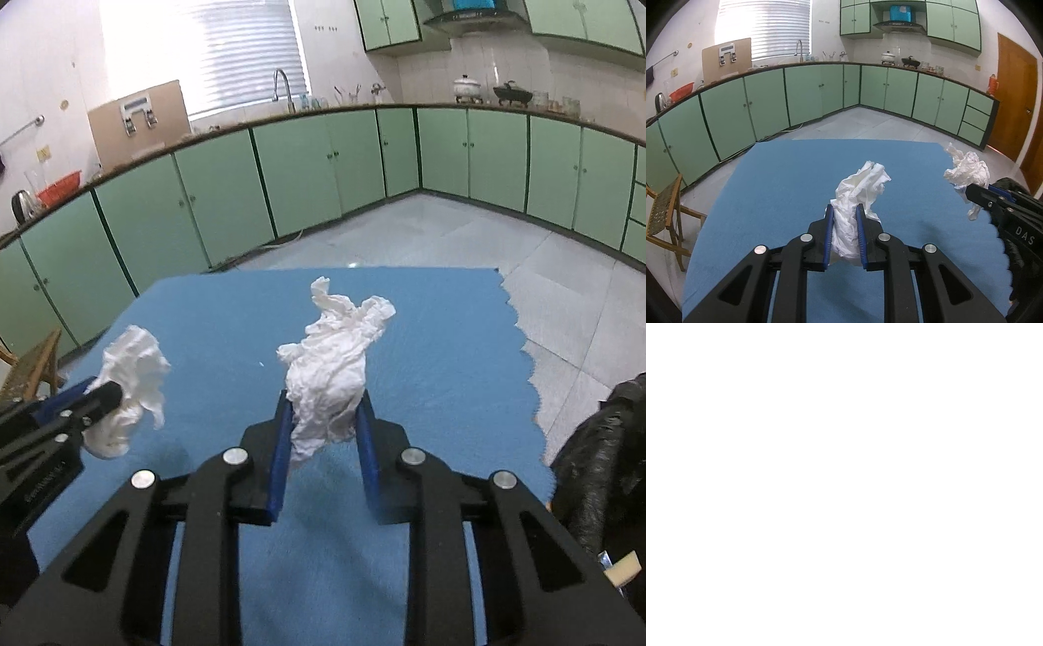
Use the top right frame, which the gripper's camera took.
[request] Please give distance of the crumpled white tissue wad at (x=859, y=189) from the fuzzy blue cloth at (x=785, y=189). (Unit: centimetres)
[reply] 18.4 cm.
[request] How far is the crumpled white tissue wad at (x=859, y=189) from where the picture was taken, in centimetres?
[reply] 12.8 cm.
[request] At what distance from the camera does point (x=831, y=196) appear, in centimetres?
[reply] 25.5 cm.
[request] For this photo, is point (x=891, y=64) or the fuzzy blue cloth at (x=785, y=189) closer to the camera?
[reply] The fuzzy blue cloth at (x=785, y=189).
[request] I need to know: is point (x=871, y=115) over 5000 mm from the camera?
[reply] No.
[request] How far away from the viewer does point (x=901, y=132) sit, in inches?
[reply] 64.9 in.
